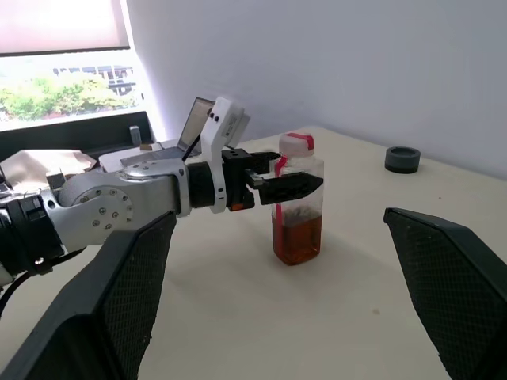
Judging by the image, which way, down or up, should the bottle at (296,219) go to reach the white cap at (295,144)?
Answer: up
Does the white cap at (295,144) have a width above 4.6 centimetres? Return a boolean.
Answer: false
